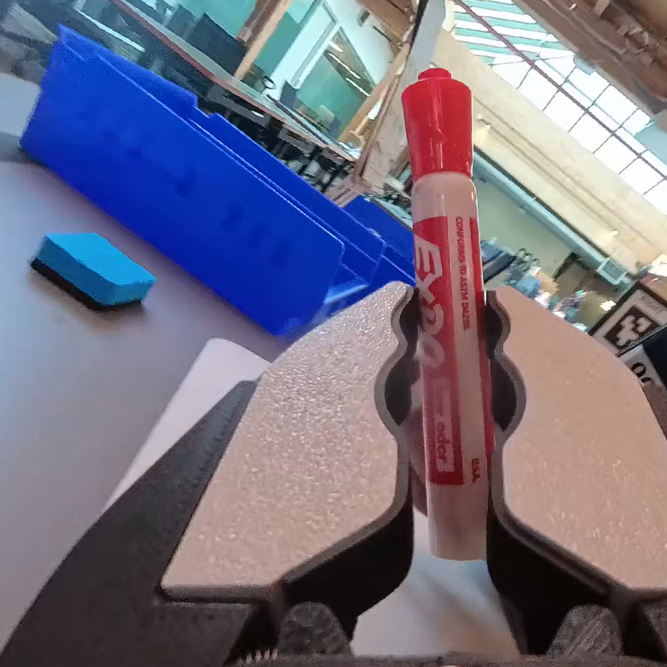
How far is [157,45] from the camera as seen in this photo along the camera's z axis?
3404mm

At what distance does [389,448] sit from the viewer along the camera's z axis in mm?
82

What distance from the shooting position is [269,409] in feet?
0.306

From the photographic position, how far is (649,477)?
6.9 cm

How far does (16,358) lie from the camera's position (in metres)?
0.288

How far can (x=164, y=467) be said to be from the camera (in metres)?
0.086

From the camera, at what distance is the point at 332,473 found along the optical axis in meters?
0.079

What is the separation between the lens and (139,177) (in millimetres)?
496
